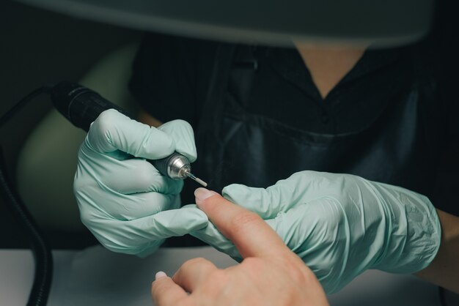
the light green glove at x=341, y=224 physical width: 3.4 inches
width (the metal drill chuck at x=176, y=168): 0.7 inches
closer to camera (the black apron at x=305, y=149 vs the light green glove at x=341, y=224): the light green glove
